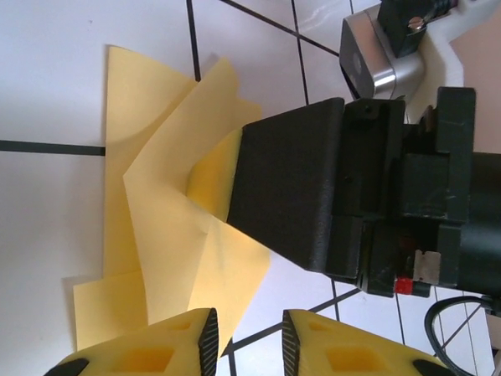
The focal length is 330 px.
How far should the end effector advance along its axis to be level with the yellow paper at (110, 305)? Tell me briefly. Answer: About 0.03 meters, forward only.
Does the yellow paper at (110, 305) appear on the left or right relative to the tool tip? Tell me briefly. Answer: I'm going with left.
